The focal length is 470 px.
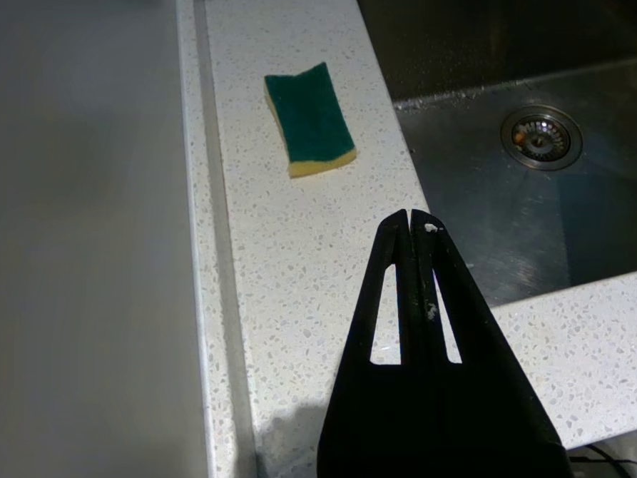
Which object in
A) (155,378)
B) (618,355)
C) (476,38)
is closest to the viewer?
(155,378)

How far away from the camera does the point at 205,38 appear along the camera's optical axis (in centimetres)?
43.4

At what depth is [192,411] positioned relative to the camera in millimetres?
243

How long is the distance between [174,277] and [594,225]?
0.534 metres

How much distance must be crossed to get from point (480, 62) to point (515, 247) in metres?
0.283

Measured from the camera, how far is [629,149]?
24.25 inches

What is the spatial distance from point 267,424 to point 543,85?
2.119 feet

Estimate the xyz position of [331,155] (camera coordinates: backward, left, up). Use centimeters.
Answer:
(-35.8, -1.1, 6.4)

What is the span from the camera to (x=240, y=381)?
295 millimetres

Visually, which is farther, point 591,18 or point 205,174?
point 591,18

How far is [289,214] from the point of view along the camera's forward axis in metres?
0.368

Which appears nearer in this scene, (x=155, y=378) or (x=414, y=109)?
(x=155, y=378)

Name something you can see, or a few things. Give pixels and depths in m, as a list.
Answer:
- sink (558,192): 0.602 m

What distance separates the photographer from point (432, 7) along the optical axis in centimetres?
57.2

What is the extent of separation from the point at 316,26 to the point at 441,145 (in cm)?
29.2

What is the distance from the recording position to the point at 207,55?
431 millimetres

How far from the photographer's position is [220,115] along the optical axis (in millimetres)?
414

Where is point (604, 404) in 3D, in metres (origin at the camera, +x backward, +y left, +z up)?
(-0.284, -0.189, -0.110)
